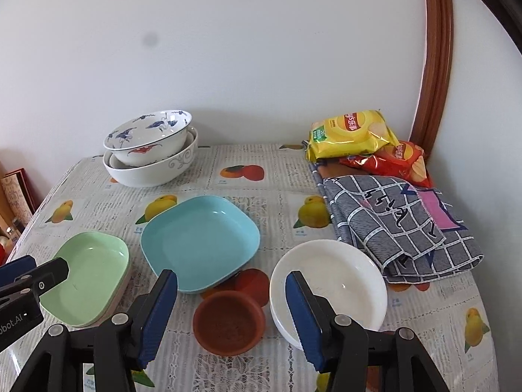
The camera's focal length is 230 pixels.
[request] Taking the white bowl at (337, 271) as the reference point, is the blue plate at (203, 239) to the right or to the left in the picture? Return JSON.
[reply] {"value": "left"}
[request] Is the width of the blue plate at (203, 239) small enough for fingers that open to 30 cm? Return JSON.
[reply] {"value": true}
